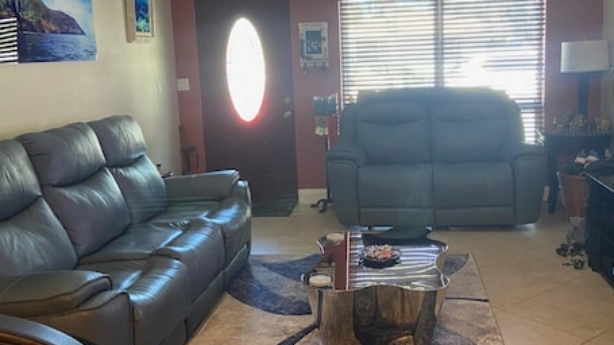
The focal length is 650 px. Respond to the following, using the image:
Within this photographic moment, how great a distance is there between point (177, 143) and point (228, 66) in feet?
2.87

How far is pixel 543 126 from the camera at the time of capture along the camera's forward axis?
5698 millimetres

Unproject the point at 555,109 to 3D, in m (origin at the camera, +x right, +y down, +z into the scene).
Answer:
(2.20, -0.56, 5.66)

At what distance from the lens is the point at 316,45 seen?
5.85 meters

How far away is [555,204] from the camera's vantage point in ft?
17.4

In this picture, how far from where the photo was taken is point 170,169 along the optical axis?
236 inches

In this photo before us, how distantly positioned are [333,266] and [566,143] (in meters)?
2.80

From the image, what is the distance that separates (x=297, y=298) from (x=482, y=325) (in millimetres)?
1044

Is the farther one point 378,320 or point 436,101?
point 436,101

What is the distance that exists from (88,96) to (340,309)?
2.51 metres

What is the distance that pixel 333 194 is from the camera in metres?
4.95

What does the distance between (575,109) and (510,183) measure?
4.58ft

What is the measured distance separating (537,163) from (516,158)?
6.1 inches

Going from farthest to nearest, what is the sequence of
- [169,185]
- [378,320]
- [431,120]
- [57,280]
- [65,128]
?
[431,120] > [169,185] > [65,128] > [378,320] > [57,280]

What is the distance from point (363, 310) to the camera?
304cm

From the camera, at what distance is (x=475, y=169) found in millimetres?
4836

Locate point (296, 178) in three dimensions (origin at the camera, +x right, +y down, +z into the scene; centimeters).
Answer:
(-10, 6, 615)

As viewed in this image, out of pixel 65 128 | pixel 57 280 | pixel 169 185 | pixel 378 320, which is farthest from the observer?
pixel 169 185

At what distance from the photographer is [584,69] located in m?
5.00

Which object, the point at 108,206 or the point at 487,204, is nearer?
the point at 108,206

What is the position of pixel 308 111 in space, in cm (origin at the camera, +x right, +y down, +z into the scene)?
(1, -57, 603)

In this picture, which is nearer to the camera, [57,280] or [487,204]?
[57,280]

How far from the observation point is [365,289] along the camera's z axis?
293cm
